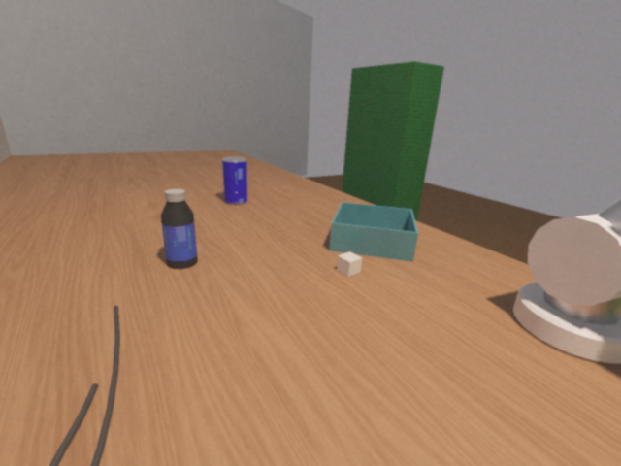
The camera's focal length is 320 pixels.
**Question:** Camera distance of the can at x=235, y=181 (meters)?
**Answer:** The camera is 0.866 metres from the can at x=235, y=181.

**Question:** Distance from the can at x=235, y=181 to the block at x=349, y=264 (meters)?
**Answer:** It comes to 0.467 metres.

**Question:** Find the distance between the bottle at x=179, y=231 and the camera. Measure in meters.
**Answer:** The camera is 0.515 metres from the bottle at x=179, y=231.

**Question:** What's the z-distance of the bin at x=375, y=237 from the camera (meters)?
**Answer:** Approximately 0.606 metres.

